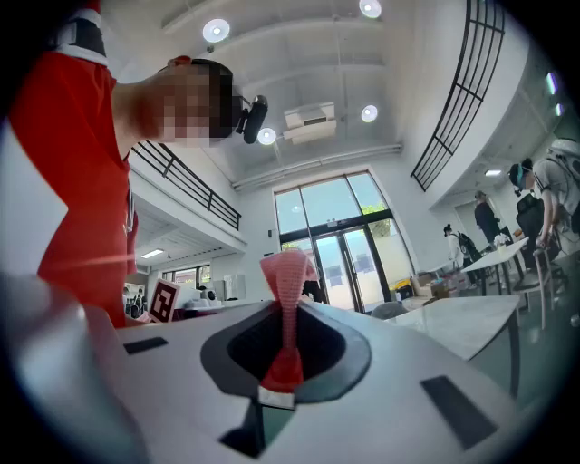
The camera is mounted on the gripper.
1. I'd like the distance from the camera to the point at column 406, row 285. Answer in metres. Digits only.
2.511
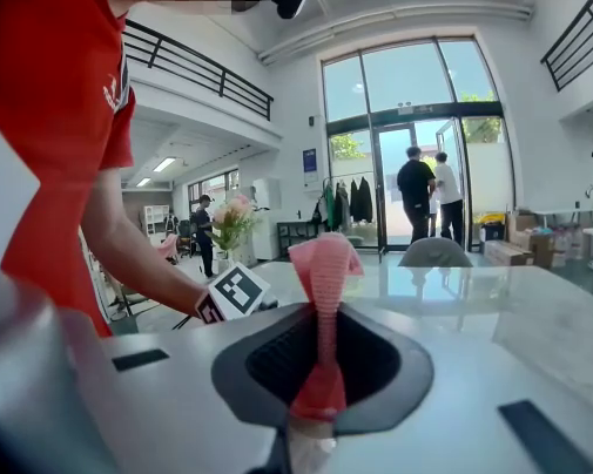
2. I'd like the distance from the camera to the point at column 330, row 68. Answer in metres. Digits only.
2.610
